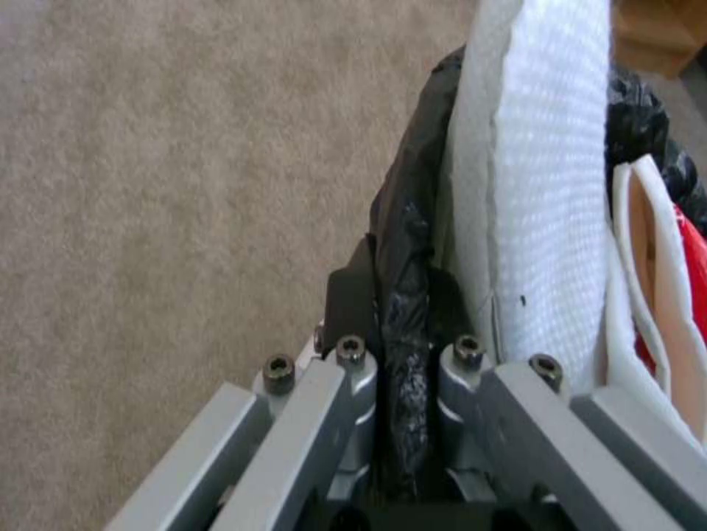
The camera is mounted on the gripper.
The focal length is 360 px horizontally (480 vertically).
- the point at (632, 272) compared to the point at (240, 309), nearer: the point at (632, 272)
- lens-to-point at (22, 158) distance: 381 millimetres
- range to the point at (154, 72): 468 millimetres
